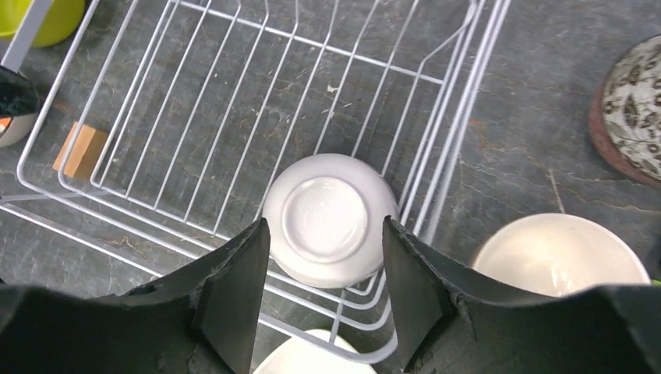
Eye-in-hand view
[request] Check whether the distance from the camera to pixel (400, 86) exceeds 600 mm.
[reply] No.
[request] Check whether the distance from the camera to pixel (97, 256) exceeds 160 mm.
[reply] Yes.
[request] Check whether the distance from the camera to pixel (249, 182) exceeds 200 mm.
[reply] Yes.
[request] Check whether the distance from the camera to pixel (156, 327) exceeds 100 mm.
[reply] No.
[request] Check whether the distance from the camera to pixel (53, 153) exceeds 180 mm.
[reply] Yes.
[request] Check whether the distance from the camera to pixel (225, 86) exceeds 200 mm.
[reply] Yes.
